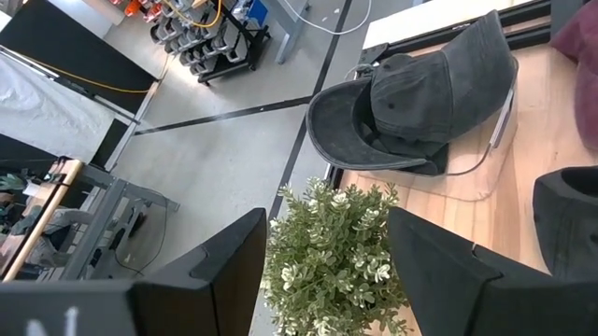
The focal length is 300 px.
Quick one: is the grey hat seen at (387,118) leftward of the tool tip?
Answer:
No
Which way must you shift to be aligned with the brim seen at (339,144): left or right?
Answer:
Right
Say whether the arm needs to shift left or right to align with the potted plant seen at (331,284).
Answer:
Right
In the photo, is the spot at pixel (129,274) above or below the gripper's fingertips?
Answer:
Below
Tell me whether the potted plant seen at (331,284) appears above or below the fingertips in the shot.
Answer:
Below
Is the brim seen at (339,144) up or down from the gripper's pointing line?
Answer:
Down
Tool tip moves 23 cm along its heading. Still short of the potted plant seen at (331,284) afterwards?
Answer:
No
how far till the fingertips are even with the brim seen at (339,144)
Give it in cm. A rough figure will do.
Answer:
34 cm
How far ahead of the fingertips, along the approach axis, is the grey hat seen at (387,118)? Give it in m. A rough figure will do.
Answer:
0.36 m
